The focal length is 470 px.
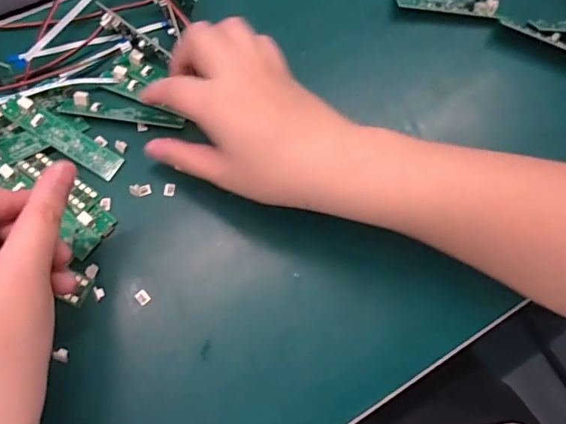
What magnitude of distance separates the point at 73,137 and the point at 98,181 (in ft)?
0.112

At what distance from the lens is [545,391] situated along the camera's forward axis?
2.992 feet

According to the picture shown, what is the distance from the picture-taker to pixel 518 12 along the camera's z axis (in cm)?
40.5

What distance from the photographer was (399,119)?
0.337 metres

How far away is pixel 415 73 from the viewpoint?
0.350 meters

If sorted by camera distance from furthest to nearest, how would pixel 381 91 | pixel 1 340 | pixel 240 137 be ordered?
pixel 381 91, pixel 240 137, pixel 1 340

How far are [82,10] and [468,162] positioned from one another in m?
0.275

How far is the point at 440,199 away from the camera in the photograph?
0.855 feet

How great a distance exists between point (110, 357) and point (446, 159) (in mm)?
216

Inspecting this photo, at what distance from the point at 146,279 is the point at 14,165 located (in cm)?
10.9

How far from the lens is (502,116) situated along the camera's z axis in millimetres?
356

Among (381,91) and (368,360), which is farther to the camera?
(381,91)

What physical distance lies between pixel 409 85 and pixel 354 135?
11.4 cm

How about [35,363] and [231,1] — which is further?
[231,1]

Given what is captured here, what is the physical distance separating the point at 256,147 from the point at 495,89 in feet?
0.688

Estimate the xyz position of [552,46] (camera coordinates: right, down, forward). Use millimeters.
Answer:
(196, -122, 362)

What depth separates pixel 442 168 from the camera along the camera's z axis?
0.853 ft

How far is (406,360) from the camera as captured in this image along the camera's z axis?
0.284 m

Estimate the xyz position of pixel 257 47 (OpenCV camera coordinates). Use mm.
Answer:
(-15, -95, 268)

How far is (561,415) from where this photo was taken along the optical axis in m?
0.902

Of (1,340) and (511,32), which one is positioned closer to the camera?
(1,340)

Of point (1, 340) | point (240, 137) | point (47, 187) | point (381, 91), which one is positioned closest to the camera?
point (1, 340)

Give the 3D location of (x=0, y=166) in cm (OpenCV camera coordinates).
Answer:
(-17.4, -2.8, 27.3)
